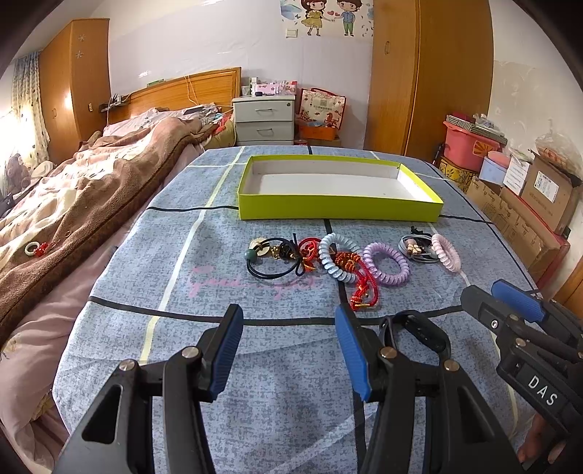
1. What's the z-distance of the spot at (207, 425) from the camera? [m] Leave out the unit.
0.104
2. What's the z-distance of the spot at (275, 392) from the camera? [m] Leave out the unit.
0.123
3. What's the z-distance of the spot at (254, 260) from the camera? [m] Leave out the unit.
0.212
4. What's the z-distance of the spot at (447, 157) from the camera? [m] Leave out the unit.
0.906
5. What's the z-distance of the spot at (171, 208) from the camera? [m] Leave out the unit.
0.285
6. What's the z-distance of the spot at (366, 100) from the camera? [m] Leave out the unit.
1.472
